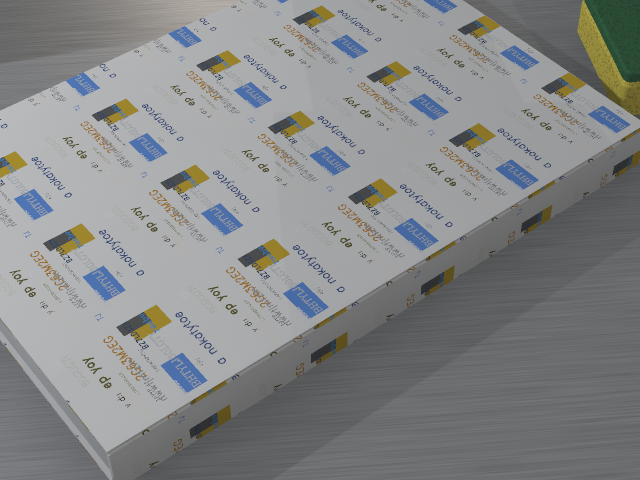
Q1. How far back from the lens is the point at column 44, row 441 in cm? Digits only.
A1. 42

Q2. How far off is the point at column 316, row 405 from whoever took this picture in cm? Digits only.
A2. 43

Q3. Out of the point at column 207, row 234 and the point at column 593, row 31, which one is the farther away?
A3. point at column 593, row 31

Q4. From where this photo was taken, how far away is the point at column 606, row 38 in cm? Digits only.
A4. 54

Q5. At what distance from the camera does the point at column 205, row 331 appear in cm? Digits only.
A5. 43

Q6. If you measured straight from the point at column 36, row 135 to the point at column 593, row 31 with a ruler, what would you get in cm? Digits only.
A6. 24

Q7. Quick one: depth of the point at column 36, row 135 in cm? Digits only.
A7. 50

